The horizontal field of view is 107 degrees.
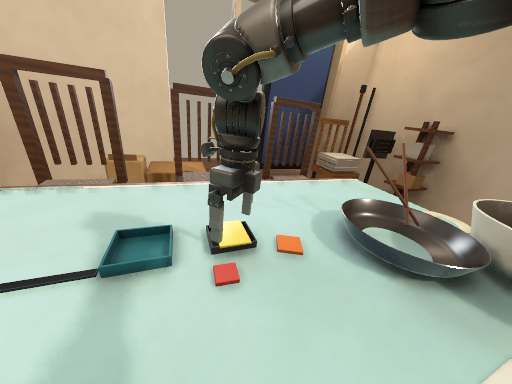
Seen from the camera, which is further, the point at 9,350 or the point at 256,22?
the point at 9,350

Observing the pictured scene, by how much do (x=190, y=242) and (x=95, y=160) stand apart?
2259mm

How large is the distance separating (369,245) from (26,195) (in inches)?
45.69

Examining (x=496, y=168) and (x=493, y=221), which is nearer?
(x=493, y=221)

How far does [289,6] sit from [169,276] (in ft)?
1.639

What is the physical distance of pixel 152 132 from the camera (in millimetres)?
2170

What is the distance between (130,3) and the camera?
1712 millimetres

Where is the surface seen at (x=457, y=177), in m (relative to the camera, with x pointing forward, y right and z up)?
(2.019, 2.145, 0.154)

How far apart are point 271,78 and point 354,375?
1.485 ft

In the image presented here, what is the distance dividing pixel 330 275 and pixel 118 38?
2560 millimetres

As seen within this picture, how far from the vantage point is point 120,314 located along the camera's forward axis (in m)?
0.343

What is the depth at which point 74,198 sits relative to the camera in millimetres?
696

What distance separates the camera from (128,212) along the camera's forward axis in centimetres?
64.9

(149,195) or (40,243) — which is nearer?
(40,243)

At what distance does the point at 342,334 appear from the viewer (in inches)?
13.86

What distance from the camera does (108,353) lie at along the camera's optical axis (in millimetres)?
289

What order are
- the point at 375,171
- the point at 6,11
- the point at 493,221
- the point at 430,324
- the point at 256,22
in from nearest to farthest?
the point at 256,22, the point at 430,324, the point at 493,221, the point at 6,11, the point at 375,171

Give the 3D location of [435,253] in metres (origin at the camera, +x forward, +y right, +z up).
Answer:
(0.610, 0.577, -0.198)

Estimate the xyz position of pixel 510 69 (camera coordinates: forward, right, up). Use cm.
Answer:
(166.8, 223.8, 107.7)

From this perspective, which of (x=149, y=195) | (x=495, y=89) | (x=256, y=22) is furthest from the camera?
(x=495, y=89)

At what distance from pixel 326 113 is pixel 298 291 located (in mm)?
2922

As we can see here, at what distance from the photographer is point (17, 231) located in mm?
508

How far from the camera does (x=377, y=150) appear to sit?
2.376 metres
